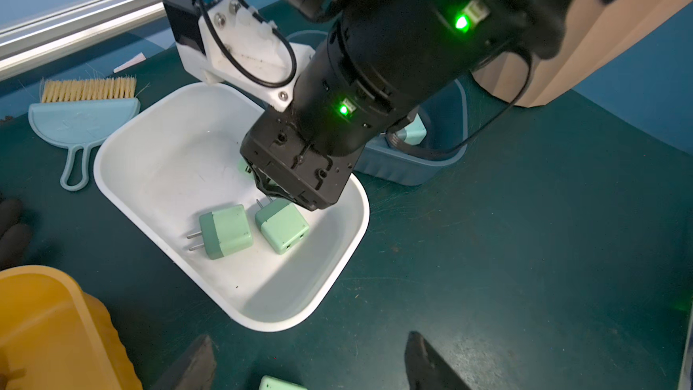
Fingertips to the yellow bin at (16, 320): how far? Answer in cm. About 27.7 cm.
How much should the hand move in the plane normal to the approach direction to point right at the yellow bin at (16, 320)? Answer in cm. Left by 24.2 cm and down by 10.4 cm.
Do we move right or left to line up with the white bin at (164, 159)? Left.
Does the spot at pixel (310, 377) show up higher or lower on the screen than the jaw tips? Lower.
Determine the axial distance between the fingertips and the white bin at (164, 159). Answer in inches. About 8.6 in.
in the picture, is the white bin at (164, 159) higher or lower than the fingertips Higher.
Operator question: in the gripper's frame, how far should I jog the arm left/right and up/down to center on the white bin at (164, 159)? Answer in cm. Left by 16.5 cm and down by 2.7 cm.
